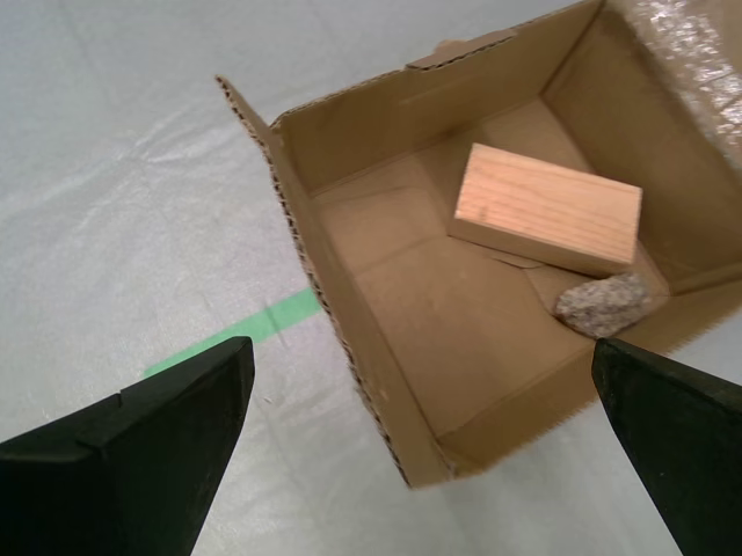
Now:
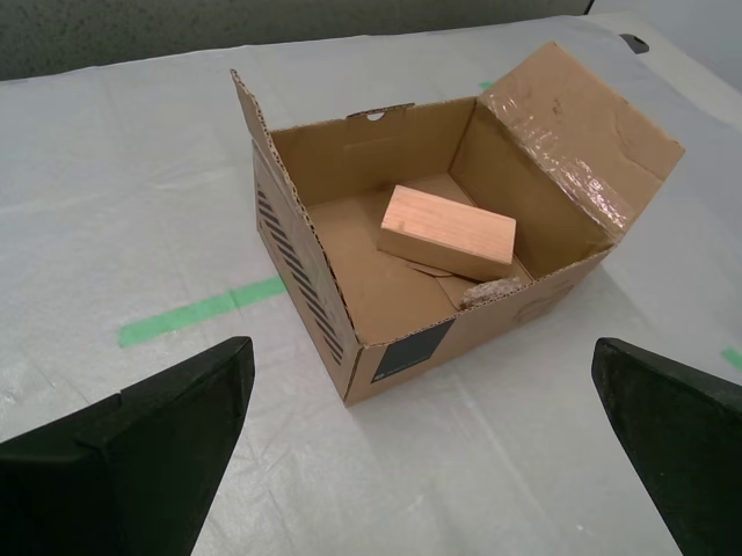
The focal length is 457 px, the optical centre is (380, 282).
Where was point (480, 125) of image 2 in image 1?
[604, 40]
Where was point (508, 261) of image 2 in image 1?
[628, 259]
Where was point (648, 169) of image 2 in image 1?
out of view
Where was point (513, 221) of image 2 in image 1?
[637, 192]
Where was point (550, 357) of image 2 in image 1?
hidden
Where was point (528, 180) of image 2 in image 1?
[673, 138]
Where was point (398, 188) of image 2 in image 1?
[476, 148]
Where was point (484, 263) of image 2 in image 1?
[593, 260]
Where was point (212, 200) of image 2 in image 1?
[228, 173]
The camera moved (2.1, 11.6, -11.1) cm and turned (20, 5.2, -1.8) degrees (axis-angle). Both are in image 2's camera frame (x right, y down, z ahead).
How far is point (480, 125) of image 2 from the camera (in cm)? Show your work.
Match in image 1: (604, 40)
Lens distortion: small
Without the rotation = (604, 40) rotated by (-20, -5.2, 1.8) degrees = (539, 229)
Parallax in y = 229 - 125 = 104 px
Pixels from centre = 229 - 282 = -53 px
Depth = (focal length * move down - pixels from centre * move ahead) / parallax = (457 * 11.6 - (-53) * (-11.1)) / 104 = (5301.2 - 588.3) / 104 = 4712.9 / 104 = 45.3 cm
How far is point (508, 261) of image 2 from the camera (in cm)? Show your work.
Match in image 1: (628, 259)
Lens distortion: small
Without the rotation = (628, 259) rotated by (-20, -5.2, 1.8) degrees = (585, 428)
Parallax in y = 428 - 261 = 167 px
Pixels from centre = 428 - 282 = 146 px
Depth = (focal length * move down - pixels from centre * move ahead) / parallax = (457 * 11.6 - 146 * (-11.1)) / 167 = (5301.2 - (-1620.6)) / 167 = 6921.8 / 167 = 41.4 cm
